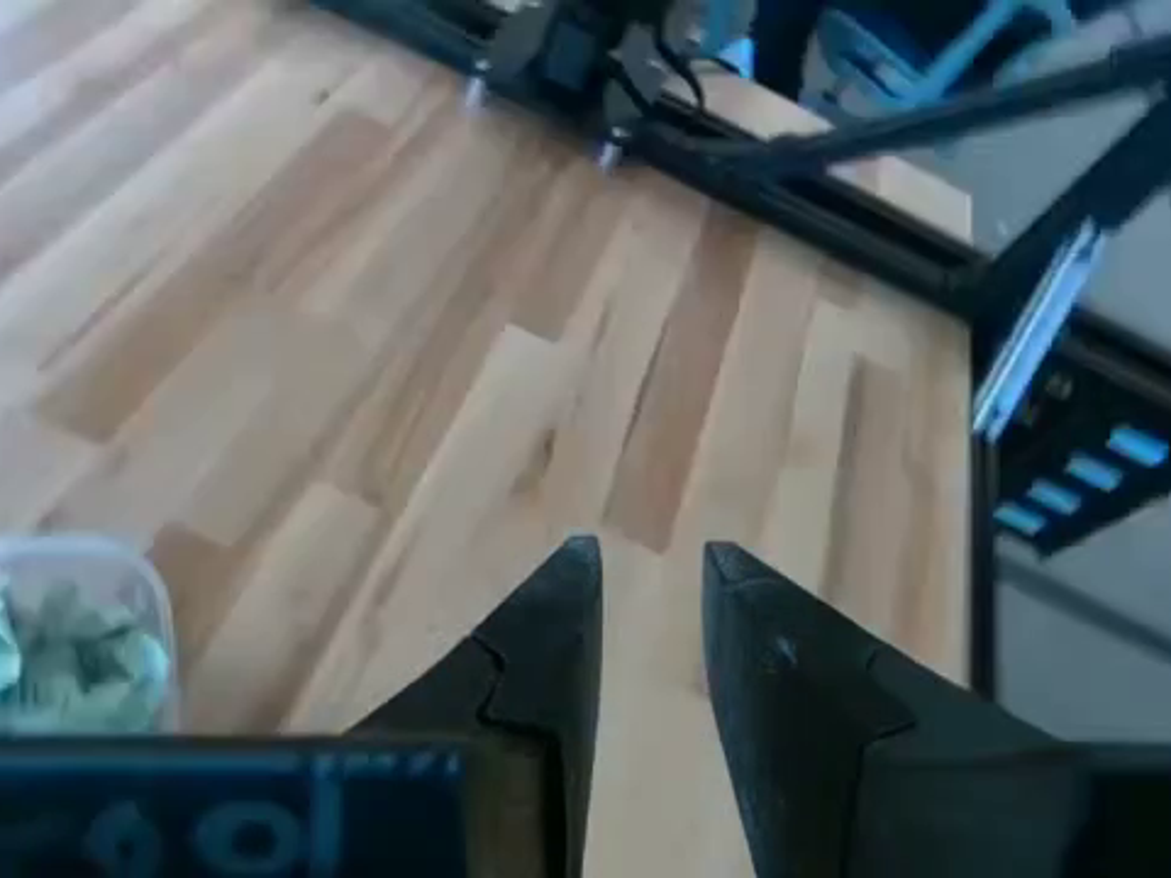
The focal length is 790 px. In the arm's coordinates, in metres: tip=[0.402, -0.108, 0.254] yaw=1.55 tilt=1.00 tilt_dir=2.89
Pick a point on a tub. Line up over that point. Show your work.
Tub: at (10, 664)
Where the gripper would land: (394, 850)
Gap right in the image ≈ -0.139 m
Gap up in the image ≈ 0.041 m
Image right, in the arm's axes = (cos(yaw), sin(yaw)) = (cos(1.55), sin(1.55)) = (0.021, 1.000)
Image up, in the arm's axes = (-sin(yaw), cos(yaw)) = (-1.000, 0.021)
Move = gap right × image right + gap up × image up = -0.139 × (0.021, 1.000) + 0.041 × (-1.000, 0.021) = (-0.044, -0.138) m
Goal = tip + move = (0.402, -0.108) + (-0.044, -0.138) = (0.358, -0.246) m
Distance to move = √((-0.044)² + (-0.138)²) = 0.145 m
Lined up before the move (within 0.02 m)? 0.145 ≥ 0.02, so no
